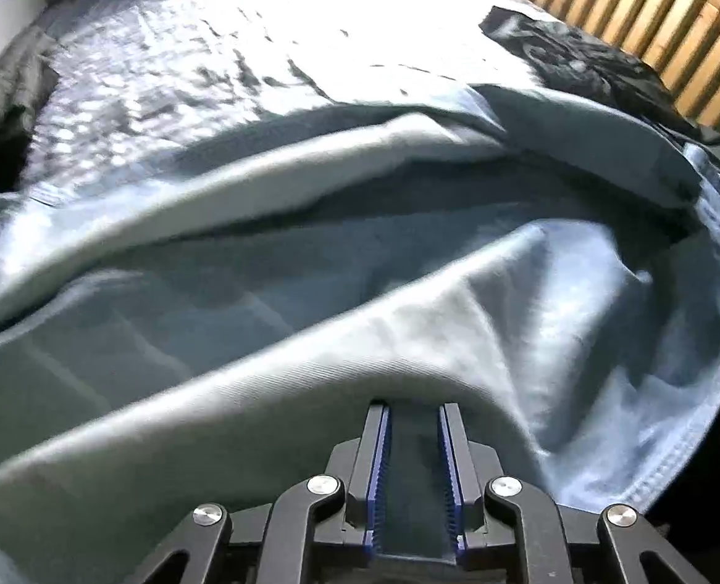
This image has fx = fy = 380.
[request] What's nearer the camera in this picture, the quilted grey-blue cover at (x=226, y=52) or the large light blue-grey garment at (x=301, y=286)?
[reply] The large light blue-grey garment is in front.
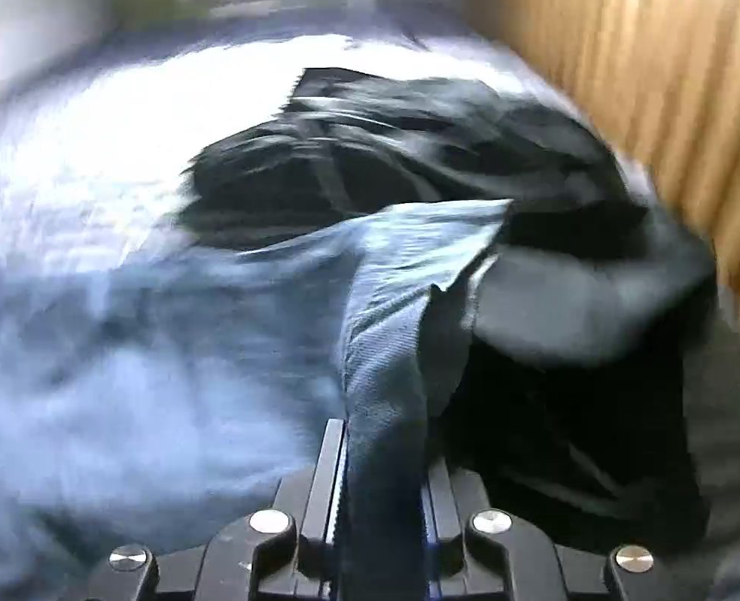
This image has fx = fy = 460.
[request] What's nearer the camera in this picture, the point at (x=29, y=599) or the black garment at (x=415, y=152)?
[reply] The point at (x=29, y=599) is in front.
